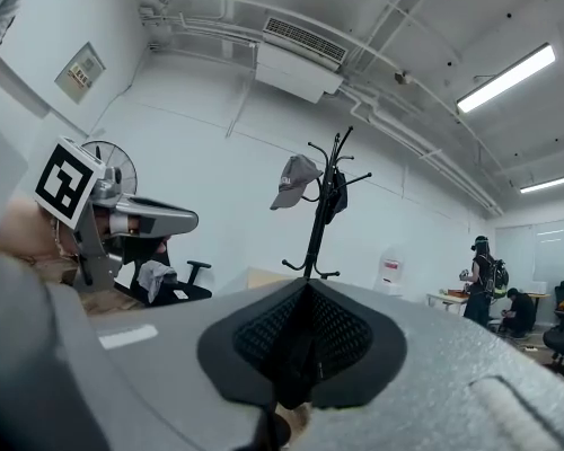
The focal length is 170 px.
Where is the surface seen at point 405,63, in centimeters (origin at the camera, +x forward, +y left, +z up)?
(118.4, -149.6, 197.7)

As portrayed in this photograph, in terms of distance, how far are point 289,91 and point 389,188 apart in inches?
73.62

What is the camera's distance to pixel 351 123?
1976mm

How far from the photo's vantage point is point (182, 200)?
1.662 metres

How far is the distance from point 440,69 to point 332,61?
153.9 cm

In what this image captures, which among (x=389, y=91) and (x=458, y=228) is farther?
(x=458, y=228)

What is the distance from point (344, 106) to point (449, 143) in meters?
1.960

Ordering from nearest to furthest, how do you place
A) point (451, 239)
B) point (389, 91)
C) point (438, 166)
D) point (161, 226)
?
point (161, 226) < point (389, 91) < point (438, 166) < point (451, 239)

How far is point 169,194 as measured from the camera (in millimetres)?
1638

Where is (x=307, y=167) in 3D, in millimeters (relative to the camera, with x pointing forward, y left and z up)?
(635, -97, 227)

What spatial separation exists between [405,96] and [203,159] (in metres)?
2.718

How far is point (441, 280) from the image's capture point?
217.4 cm

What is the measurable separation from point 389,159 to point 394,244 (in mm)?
1243

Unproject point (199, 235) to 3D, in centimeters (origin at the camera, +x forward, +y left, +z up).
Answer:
(168.9, 83.5, -11.2)

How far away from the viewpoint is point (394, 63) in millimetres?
932

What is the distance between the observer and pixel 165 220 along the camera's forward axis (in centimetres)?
18.3

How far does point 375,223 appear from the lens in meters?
2.001

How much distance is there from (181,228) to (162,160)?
6.458 ft

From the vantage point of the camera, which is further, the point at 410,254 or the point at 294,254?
the point at 410,254

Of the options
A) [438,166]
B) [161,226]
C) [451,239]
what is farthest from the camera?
[451,239]

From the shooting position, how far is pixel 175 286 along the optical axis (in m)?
1.403

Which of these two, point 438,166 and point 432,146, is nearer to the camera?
point 432,146

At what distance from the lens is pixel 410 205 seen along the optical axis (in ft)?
6.899
